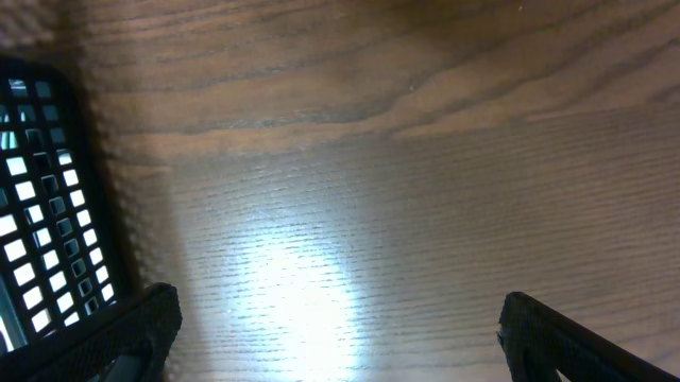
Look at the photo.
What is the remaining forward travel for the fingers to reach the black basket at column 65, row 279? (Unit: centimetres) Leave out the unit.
7.1
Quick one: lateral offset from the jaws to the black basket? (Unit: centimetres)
14.4 left
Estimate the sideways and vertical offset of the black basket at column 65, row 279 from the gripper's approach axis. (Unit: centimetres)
14.4 left, 4.7 down
